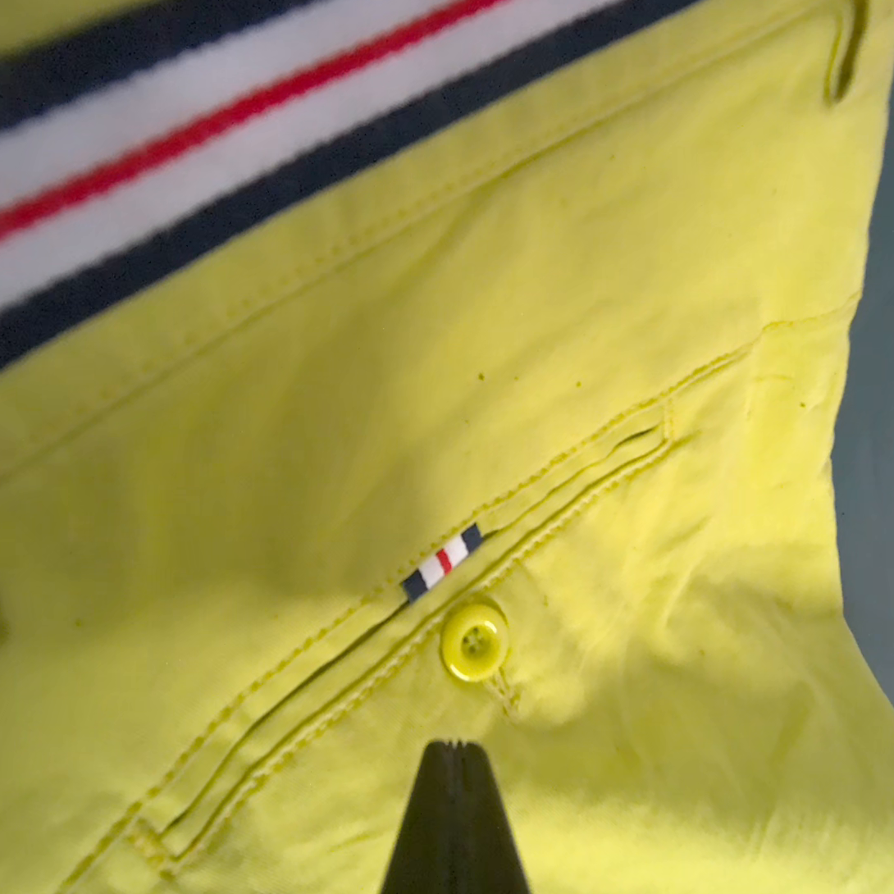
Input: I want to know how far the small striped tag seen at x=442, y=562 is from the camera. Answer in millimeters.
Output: Close to 105mm.
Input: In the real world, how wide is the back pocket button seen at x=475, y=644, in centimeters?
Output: Somewhere near 1.4cm.
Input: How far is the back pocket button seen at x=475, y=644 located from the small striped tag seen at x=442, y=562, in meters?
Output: About 0.019m, straight-line.
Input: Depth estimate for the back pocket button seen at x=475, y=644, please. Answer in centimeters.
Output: Roughly 11.2cm from the viewpoint.
